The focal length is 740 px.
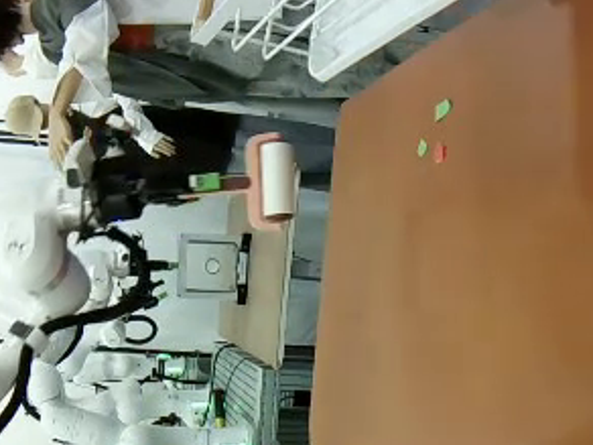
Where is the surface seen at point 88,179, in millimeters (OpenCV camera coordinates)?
(-293, -65, 1012)

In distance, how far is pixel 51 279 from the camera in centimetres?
101.5

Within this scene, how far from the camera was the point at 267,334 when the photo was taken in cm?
235.5

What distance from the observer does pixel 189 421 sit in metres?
2.922

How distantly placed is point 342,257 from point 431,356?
448 mm

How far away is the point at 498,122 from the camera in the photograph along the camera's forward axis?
31.14 inches

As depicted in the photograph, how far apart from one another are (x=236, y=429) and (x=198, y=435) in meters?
0.299

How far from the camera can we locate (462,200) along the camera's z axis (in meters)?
0.858

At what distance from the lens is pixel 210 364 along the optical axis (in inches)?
120.66

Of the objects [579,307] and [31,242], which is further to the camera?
[31,242]

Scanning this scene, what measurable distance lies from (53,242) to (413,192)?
0.512m

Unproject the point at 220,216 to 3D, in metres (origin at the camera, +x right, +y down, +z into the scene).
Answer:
(-0.332, -0.030, 3.193)

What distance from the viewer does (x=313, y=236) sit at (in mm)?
2332

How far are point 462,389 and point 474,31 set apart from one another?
44.0 cm

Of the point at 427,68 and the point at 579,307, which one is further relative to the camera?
the point at 427,68

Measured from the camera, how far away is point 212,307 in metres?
3.190

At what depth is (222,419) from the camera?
2682mm

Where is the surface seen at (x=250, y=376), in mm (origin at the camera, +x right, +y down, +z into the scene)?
(-154, 502, 2372)

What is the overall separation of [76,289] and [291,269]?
1.279 m

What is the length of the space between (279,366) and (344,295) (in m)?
0.994
